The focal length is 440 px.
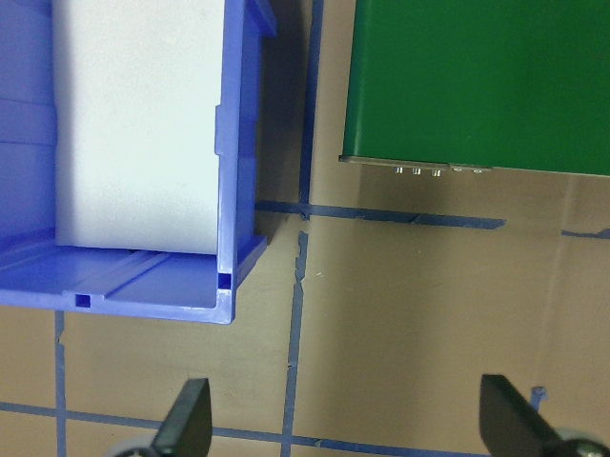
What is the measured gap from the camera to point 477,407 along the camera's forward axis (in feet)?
1.409

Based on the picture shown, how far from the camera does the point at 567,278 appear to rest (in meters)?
0.403

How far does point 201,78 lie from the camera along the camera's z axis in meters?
0.369

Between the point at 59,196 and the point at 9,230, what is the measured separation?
5.9 cm

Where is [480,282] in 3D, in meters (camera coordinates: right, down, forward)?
(0.160, 0.050, 0.409)

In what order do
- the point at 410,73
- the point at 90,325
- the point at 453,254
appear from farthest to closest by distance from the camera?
the point at 90,325 → the point at 453,254 → the point at 410,73

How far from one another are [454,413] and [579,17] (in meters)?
0.356

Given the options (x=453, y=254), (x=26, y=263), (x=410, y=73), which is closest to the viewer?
(x=410, y=73)

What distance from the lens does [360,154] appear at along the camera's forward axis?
327 mm

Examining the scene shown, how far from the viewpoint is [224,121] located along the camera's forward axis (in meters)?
0.268

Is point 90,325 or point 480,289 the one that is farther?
point 90,325

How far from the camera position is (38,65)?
1.172 ft

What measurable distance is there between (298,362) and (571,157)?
29.6cm

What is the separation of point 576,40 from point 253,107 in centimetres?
24.5

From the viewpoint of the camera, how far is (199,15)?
0.360 m

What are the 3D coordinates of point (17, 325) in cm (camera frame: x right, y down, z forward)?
(-29.9, 9.9, 45.2)

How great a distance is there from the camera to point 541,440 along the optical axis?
10.6 cm

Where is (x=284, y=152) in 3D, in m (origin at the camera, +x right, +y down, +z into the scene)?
(-0.022, -0.070, 0.403)

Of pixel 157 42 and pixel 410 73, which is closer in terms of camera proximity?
pixel 410 73

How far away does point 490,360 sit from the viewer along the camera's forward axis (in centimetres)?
42.1

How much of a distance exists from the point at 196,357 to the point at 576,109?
394mm

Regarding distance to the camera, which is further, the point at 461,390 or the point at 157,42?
the point at 461,390

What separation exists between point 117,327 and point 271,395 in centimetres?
16.9
